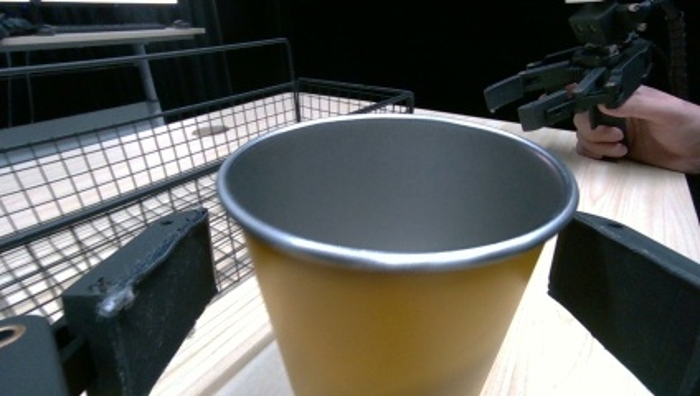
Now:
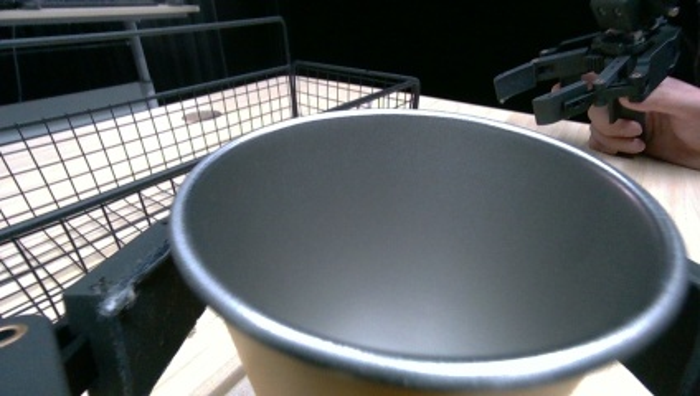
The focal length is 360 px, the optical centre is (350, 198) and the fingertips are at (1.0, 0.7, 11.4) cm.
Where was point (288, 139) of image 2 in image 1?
[295, 139]
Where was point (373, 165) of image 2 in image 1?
[367, 160]
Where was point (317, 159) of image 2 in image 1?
[321, 154]
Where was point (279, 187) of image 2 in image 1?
[288, 177]
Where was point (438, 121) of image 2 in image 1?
[418, 122]
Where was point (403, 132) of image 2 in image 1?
[391, 133]
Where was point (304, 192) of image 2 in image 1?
[309, 182]
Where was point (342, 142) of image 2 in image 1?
[341, 140]
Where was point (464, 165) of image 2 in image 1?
[442, 158]
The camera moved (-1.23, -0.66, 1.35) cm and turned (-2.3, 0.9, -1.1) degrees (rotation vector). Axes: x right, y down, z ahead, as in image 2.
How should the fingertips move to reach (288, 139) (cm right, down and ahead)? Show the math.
In image 1: (295, 139)
Lens distortion: small
With the camera's turn undone = (295, 139) rotated by (2.3, -0.9, 1.1) degrees = (290, 123)
Shift in y = 123 - 139 = -16 px
Pixels from centre = 123 - 198 = -75 px
Depth = (focal length * move down - pixels from centre * move ahead) / shift = (360 * (-0.66) - (-75) * 1.35) / (-16) = (-237.6 - (-101.25)) / (-16) = -136.35 / (-16) = 8.5 cm
Right of the camera = (x - centre x) * depth / focal length = (288 - 350) * 8.5 / 360 = -1.5 cm
Down from the camera = (y - centre y) * depth / focal length = (139 - 198) * 8.5 / 360 = -1.4 cm
From the fingertips = (right, down, depth) - fingertips = (-1.5, -1.4, 8.5) - (1.0, 0.7, 11.4) = (-2.5, -2.1, -2.9) cm
Between the fingers? no
